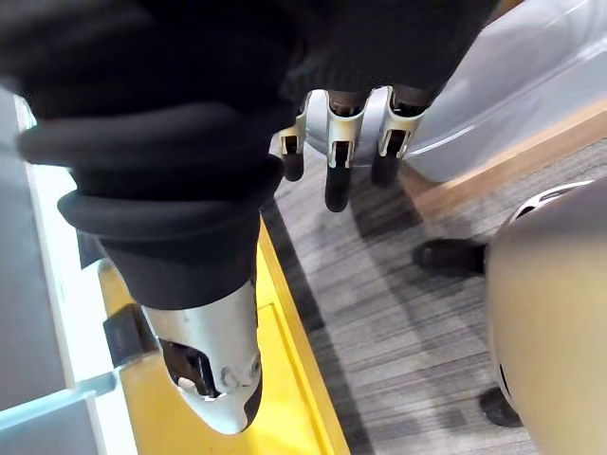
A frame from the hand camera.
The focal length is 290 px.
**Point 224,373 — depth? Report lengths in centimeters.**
I'd say 7.0 cm.

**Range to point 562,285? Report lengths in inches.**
Its depth is about 4.8 in.

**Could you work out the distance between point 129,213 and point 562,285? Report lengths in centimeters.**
About 16.0 cm, straight-line.

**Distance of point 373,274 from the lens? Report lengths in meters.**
I'd estimate 0.625 m.

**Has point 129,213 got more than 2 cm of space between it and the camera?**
yes

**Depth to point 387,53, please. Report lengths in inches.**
About 2.2 in.

